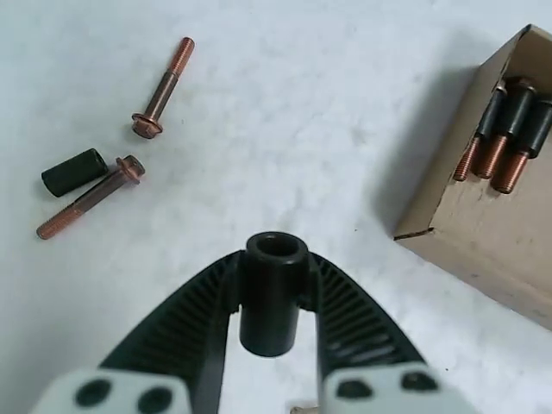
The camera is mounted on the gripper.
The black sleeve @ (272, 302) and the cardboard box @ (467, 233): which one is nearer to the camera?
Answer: the black sleeve
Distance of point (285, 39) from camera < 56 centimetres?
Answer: yep
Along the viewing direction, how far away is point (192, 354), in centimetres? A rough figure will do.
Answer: 9 centimetres
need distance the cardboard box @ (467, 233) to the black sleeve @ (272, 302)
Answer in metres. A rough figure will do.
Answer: 0.19 metres
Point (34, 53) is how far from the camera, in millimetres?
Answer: 263 millimetres
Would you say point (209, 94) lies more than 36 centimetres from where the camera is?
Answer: nope
